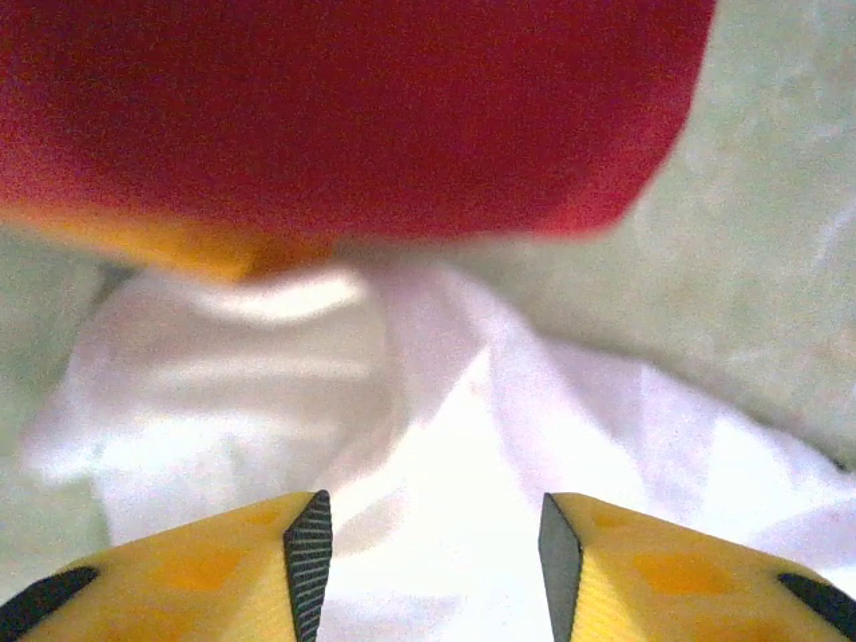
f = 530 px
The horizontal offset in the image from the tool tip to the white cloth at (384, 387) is 14 mm left.
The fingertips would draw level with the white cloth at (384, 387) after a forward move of 45 mm.
